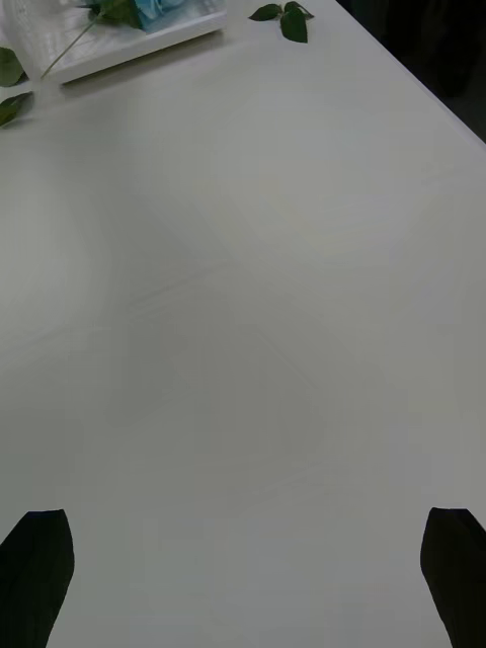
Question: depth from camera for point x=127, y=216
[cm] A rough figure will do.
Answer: roughly 53 centimeters

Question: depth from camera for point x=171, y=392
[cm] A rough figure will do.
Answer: roughly 42 centimeters

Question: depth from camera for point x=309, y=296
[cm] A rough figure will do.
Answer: roughly 44 centimeters

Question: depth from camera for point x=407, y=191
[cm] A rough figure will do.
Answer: roughly 49 centimeters

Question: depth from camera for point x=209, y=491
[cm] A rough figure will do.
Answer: roughly 37 centimeters

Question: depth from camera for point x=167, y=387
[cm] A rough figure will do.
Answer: roughly 42 centimeters

